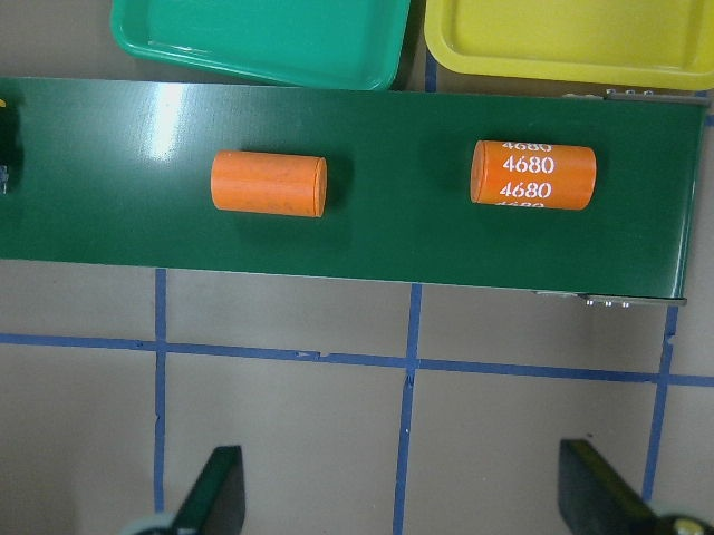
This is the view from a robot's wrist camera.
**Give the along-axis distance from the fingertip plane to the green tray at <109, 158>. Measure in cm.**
27.2 cm.

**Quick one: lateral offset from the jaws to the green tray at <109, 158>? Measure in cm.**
21.4 cm left.

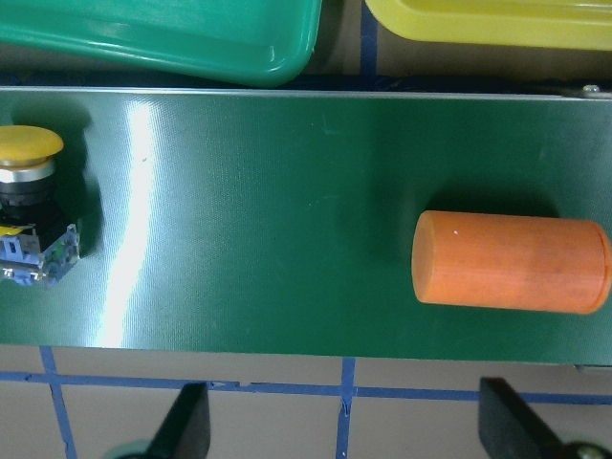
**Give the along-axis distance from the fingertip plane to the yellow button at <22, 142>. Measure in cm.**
5.6 cm.

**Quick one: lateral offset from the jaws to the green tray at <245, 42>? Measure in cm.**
5.0 cm left.

